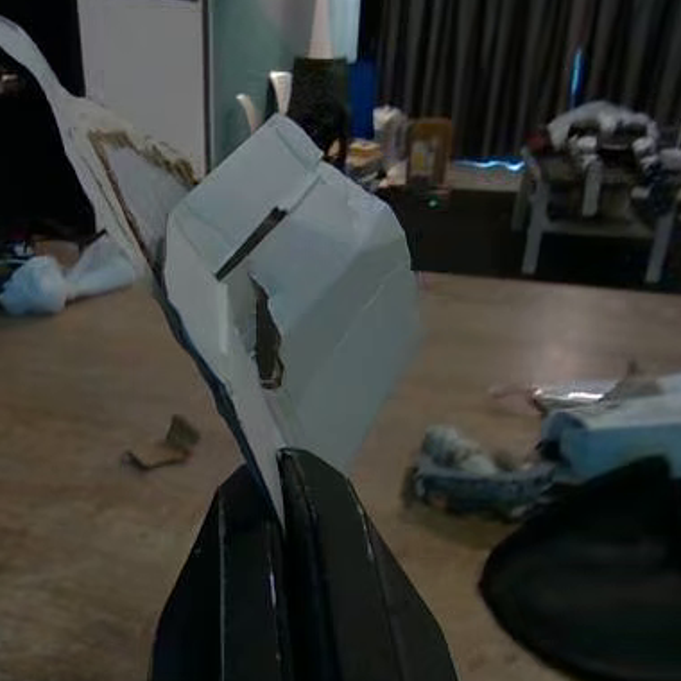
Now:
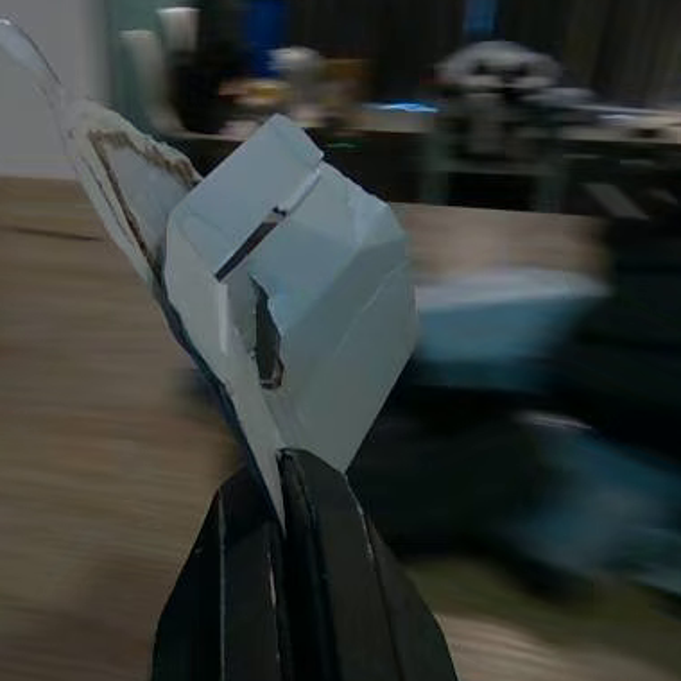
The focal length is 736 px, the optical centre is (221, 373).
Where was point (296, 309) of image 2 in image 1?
moved
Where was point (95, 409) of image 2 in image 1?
hidden
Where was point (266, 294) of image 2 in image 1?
moved
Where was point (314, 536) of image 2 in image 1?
on the gripper
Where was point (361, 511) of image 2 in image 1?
on the gripper
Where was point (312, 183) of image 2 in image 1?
moved
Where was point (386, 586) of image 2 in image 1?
on the gripper
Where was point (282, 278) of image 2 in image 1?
moved
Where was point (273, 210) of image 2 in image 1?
moved
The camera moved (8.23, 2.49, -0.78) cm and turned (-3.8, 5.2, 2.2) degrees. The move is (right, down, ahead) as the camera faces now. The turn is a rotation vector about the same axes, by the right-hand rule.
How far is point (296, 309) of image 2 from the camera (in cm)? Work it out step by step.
Same point in image 1: it moved, so can't triangulate
Depth ≈ 14.8 cm
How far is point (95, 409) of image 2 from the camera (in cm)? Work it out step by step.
Same point in image 1: hidden, so can't triangulate
Depth ≈ 32.2 cm
